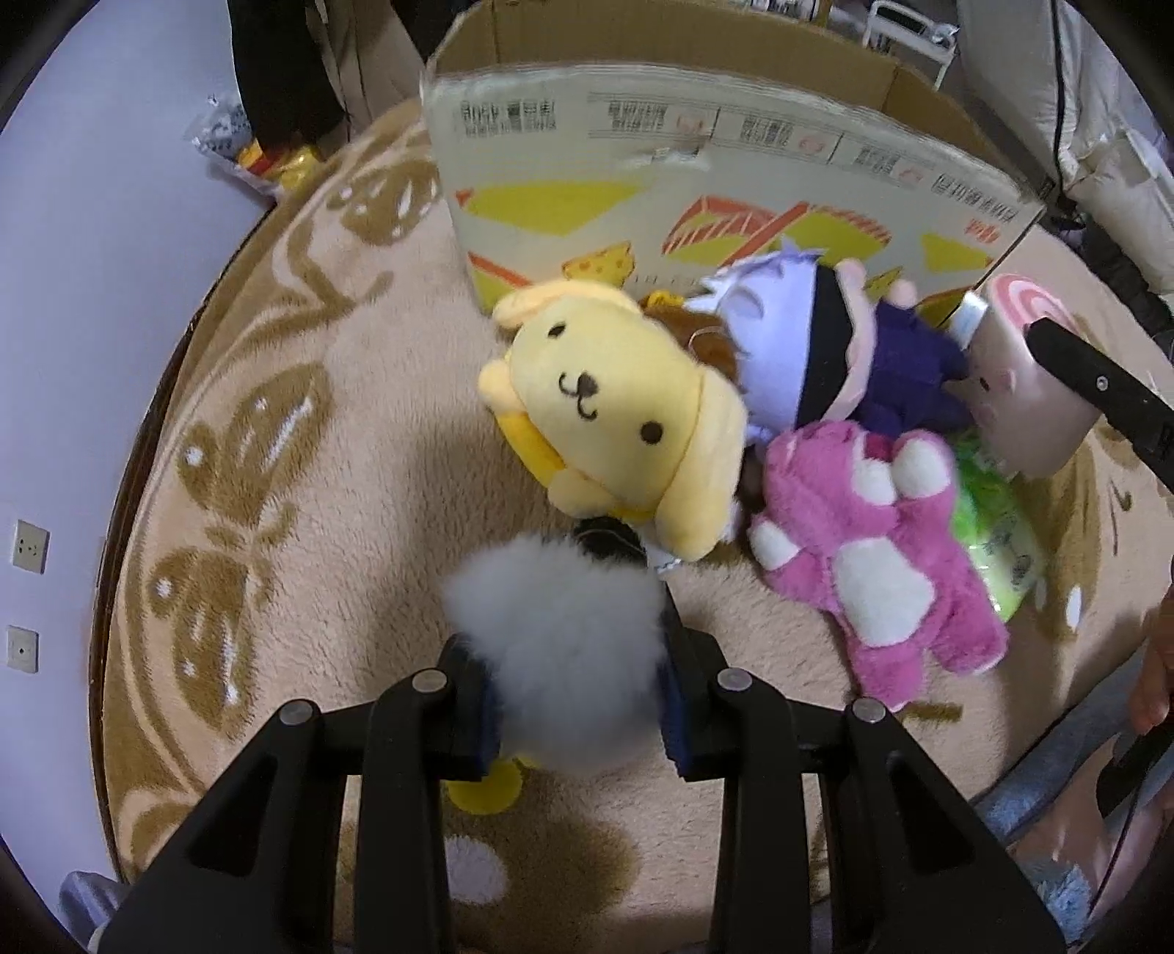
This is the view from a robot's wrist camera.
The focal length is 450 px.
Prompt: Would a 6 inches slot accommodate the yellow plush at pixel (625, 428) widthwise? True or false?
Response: true

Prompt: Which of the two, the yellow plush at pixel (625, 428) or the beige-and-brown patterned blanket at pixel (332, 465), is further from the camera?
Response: the beige-and-brown patterned blanket

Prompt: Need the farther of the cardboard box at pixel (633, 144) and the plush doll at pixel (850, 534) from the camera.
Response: the plush doll

